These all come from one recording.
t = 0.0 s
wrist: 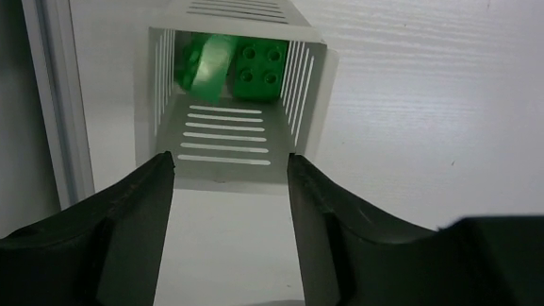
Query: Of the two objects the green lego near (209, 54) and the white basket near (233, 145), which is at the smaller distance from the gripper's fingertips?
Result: the white basket
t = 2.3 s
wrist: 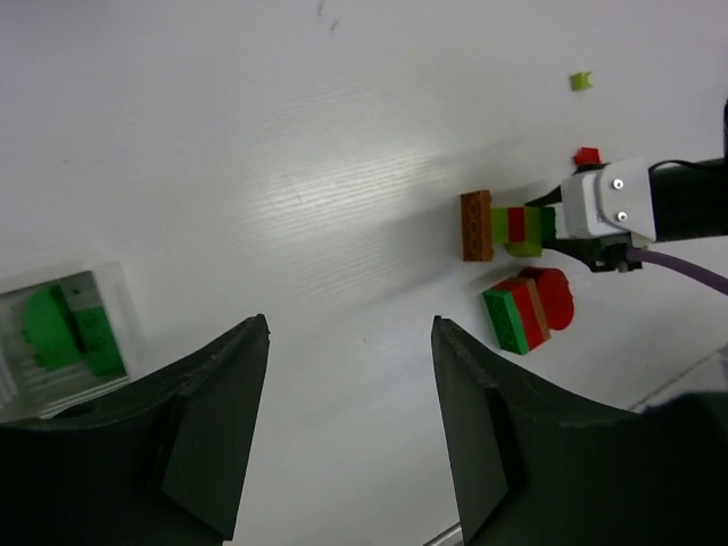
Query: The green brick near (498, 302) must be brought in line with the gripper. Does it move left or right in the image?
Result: left
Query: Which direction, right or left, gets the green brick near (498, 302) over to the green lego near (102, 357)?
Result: left
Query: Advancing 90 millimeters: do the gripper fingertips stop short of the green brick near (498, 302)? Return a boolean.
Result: true
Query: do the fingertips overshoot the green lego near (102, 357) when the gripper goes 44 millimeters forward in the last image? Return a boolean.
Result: false
